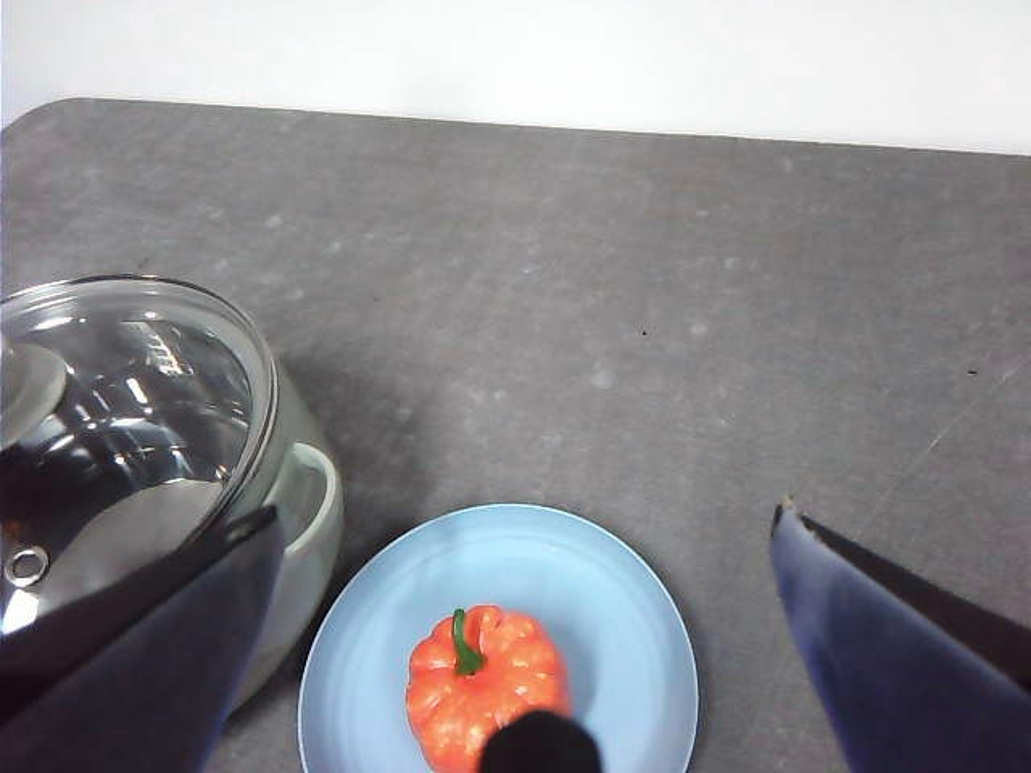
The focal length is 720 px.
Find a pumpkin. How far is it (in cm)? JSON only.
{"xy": [485, 685], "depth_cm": 33.4}
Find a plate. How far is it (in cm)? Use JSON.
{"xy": [629, 630], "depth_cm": 39.9}
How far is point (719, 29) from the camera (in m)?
0.66
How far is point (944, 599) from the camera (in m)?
0.10
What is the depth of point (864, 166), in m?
0.68
